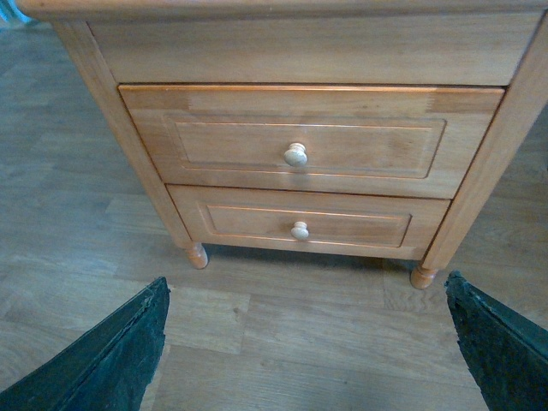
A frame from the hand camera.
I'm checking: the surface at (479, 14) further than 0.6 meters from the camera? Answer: No.
